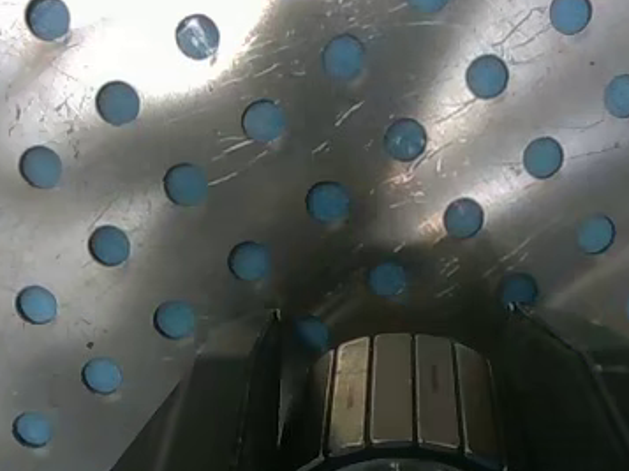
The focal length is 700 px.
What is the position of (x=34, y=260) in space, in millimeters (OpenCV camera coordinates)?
(-42, 4, 102)

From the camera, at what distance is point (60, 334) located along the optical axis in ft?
0.343

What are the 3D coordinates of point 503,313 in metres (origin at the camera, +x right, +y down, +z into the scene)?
(0.029, 0.012, 0.105)

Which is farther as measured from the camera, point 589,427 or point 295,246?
point 295,246

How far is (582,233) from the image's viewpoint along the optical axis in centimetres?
10.3

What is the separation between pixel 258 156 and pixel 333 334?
0.030 metres

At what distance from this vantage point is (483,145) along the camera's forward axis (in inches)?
3.93

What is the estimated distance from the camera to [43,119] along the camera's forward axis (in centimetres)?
9.8

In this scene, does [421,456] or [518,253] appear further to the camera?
[518,253]

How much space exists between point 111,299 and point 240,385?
0.100 feet

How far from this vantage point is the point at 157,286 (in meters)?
0.103

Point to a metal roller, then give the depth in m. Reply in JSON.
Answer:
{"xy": [406, 463], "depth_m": 0.086}

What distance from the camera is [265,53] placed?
97 mm

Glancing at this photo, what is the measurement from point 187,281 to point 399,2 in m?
0.050

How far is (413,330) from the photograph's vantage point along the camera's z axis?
0.348ft

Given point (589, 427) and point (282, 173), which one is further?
point (282, 173)

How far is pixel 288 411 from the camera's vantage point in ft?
0.344

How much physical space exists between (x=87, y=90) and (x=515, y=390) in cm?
7.7
